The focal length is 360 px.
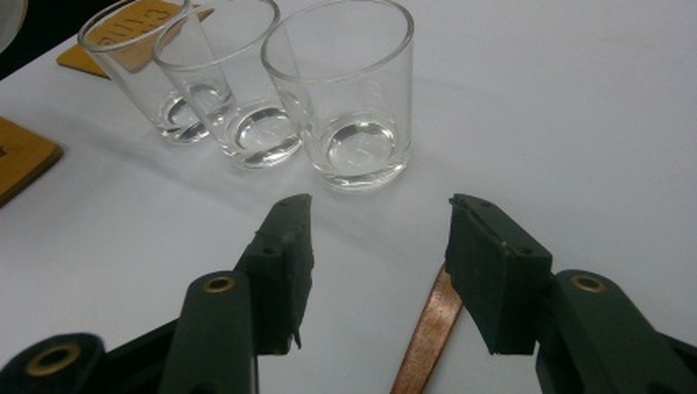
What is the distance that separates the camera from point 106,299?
203 mm

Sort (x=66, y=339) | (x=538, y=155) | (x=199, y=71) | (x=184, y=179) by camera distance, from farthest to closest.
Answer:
(x=184, y=179) > (x=538, y=155) > (x=199, y=71) > (x=66, y=339)

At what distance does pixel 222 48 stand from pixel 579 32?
263 mm

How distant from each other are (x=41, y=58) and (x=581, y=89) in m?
0.553

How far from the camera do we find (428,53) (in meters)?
0.288

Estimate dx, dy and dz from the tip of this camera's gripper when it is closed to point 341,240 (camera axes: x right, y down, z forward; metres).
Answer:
(-0.013, 0.017, 0.087)

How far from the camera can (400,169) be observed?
0.710 feet

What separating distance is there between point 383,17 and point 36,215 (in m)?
0.276

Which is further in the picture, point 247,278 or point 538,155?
point 538,155

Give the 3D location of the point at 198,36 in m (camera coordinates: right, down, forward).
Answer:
(-0.094, -0.101, 0.223)

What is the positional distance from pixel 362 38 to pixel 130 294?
195 mm

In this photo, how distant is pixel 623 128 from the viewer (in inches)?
8.32

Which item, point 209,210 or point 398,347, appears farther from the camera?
point 209,210

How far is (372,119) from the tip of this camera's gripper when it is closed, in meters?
0.074

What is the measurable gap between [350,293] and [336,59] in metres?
0.133

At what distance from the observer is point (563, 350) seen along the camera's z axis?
64 millimetres

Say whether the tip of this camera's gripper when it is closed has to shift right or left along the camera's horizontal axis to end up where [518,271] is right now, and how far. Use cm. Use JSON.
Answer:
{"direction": "right", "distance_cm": 2.4}

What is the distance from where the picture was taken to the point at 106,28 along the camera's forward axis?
0.786 feet

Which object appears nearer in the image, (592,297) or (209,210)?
(592,297)

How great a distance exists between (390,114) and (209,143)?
6.20 inches

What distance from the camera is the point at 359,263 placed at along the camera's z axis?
0.190 m

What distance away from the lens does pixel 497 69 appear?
26.2 cm

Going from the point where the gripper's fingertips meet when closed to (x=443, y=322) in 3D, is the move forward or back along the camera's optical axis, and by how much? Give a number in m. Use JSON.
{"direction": "forward", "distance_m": 0.046}

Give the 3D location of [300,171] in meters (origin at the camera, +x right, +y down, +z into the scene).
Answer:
(-0.032, -0.017, 0.236)

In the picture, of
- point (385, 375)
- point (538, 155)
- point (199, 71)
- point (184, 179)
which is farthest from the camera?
point (184, 179)

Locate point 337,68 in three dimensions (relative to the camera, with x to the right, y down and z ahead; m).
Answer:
(-0.006, -0.078, 0.213)

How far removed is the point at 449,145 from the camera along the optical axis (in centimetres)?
22.8
